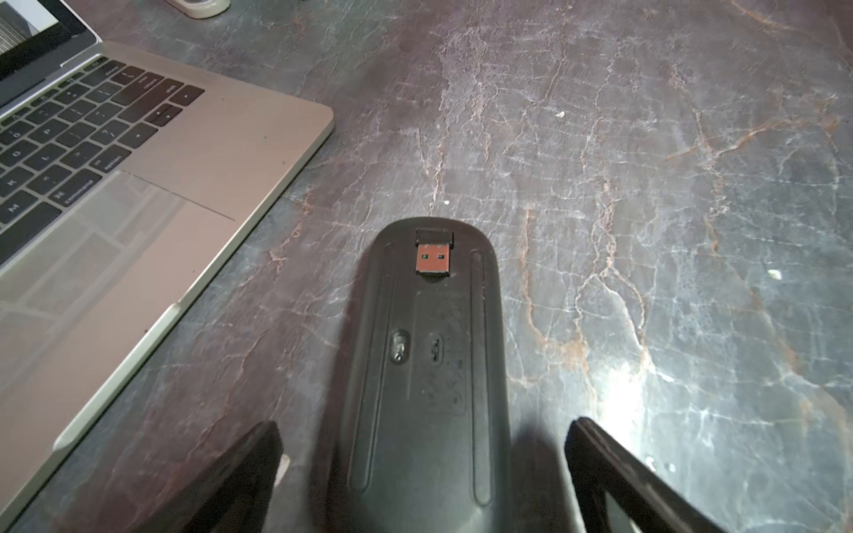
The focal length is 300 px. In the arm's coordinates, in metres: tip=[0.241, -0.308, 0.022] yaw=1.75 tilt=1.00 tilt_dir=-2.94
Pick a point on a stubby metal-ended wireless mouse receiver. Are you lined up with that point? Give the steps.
Stubby metal-ended wireless mouse receiver: pixel (433, 258)
Where the gripper would land if lowered straight down: (424, 433)
Error right in the picture: about 0.004 m
Error up in the picture: about 0.053 m
Picture right, in the arm's axes = (cos(yaw), sin(yaw)) = (cos(1.75), sin(1.75)) = (-0.178, 0.984)
Picture up, in the arm's axes = (-sin(yaw), cos(yaw)) = (-0.984, -0.178)
Move = error right * picture right + error up * picture up = 0.004 * (-0.178, 0.984) + 0.053 * (-0.984, -0.178) = (-0.053, -0.005) m
Target = tip + move = (0.241, -0.308) + (-0.053, -0.005) = (0.188, -0.313) m
Length of the move = sqrt((-0.053)^2 + (-0.005)^2) = 0.053 m
Lined up (within 0.02 m)? 0.053 >= 0.02, so no
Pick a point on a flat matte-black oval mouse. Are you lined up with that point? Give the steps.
Flat matte-black oval mouse: pixel (424, 369)
Where the gripper would land if lowered straight down: (424, 433)
Error right in the picture: about 0.000 m
Error up in the picture: about 0.016 m
Picture right, in the arm's axes = (cos(yaw), sin(yaw)) = (cos(1.75), sin(1.75)) = (-0.178, 0.984)
Picture up, in the arm's axes = (-sin(yaw), cos(yaw)) = (-0.984, -0.178)
Move = error right * picture right + error up * picture up = 0.000 * (-0.178, 0.984) + 0.016 * (-0.984, -0.178) = (-0.016, -0.003) m
Target = tip + move = (0.241, -0.308) + (-0.016, -0.003) = (0.225, -0.311) m
Length of the move = sqrt((-0.016)^2 + (-0.003)^2) = 0.016 m
Lined up (within 0.02 m)? 0.016 < 0.02, so yes
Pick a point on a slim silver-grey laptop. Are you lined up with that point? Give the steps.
Slim silver-grey laptop: pixel (138, 221)
Where the gripper would land if lowered straight down: (424, 433)
Error right in the picture: about -0.142 m
Error up in the picture: about 0.088 m
Picture right, in the arm's axes = (cos(yaw), sin(yaw)) = (cos(1.75), sin(1.75)) = (-0.178, 0.984)
Picture up, in the arm's axes = (-sin(yaw), cos(yaw)) = (-0.984, -0.178)
Move = error right * picture right + error up * picture up = -0.142 * (-0.178, 0.984) + 0.088 * (-0.984, -0.178) = (-0.061, -0.155) m
Target = tip + move = (0.241, -0.308) + (-0.061, -0.155) = (0.180, -0.463) m
Length of the move = sqrt((-0.061)^2 + (-0.155)^2) = 0.167 m
Lined up (within 0.02 m)? 0.167 >= 0.02, so no
